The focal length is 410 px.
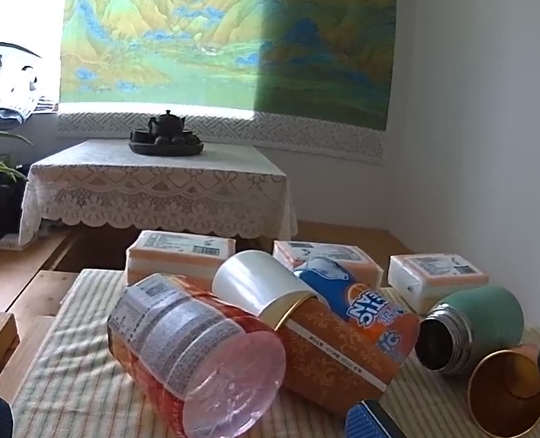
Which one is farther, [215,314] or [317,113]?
[317,113]

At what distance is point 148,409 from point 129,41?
63.65 inches

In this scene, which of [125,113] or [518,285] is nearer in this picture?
[518,285]

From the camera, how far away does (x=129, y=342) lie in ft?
0.74

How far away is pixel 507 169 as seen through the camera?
114.9 centimetres

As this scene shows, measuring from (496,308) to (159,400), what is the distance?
0.30 m

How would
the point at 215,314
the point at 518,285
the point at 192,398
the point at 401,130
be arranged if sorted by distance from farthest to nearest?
the point at 401,130 → the point at 518,285 → the point at 215,314 → the point at 192,398

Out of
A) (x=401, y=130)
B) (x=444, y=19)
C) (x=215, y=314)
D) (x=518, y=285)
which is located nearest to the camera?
(x=215, y=314)

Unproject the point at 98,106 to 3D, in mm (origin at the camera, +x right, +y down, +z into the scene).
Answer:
(-694, -496, 1565)

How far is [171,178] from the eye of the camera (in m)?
1.03

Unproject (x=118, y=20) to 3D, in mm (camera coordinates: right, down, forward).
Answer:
(-576, -856, 1474)

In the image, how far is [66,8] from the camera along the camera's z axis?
141.0 centimetres

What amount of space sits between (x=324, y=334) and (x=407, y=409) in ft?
0.35

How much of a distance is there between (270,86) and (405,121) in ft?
2.10

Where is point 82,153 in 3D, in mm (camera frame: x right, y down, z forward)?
(-567, -218, 1151)

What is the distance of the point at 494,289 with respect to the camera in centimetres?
35.6

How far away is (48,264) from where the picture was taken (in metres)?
1.10

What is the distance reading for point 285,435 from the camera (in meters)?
0.24

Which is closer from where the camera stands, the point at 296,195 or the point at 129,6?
the point at 129,6

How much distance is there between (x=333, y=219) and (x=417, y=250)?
42.6cm

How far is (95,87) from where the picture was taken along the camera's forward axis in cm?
153.9

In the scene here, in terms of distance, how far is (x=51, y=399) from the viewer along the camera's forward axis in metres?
0.23

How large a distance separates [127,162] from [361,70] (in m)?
1.17
